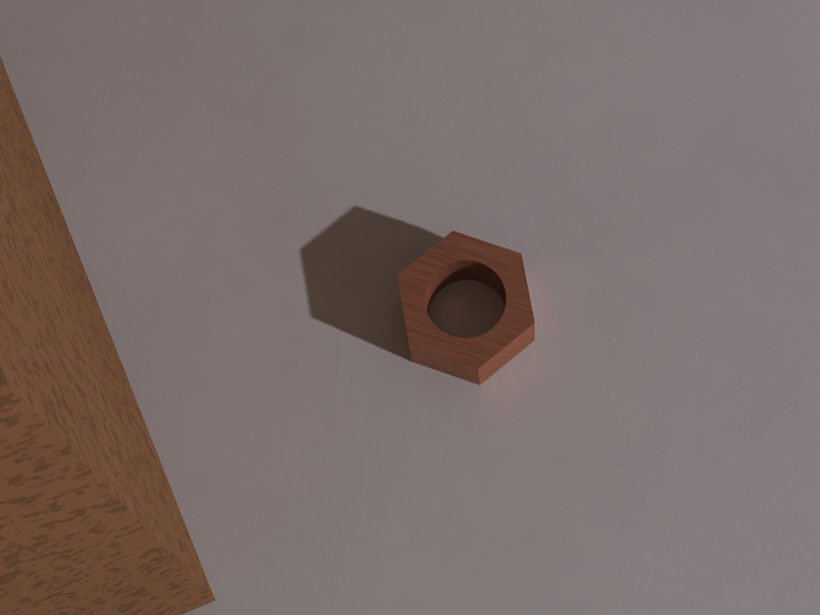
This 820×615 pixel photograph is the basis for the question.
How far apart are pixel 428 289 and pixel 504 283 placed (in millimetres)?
20

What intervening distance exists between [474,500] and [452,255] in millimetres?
62

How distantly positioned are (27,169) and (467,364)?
118 mm

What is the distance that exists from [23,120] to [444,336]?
0.130m

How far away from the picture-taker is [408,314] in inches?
20.86

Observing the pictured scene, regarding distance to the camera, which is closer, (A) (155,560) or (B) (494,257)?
(A) (155,560)

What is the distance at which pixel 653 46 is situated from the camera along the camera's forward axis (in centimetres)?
56.5

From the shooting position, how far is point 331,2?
57.4 centimetres

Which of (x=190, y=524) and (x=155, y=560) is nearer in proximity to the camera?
(x=155, y=560)

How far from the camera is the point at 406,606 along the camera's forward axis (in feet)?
1.726

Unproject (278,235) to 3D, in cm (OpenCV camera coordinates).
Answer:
(-3.5, -1.9, 55.6)

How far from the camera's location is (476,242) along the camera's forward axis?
53.4 centimetres

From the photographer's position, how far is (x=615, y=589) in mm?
525

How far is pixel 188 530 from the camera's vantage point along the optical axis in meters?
0.535

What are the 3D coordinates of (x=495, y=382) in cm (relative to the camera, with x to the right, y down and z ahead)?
(2.2, 1.9, 54.1)

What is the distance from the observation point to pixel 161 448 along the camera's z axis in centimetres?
54.1

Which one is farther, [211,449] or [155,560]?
[211,449]

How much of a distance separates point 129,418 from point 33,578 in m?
0.074

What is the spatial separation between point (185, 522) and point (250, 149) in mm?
102

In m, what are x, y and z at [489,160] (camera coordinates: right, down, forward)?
(0.021, -0.039, 0.558)

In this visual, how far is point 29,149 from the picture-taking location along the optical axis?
1.775 feet
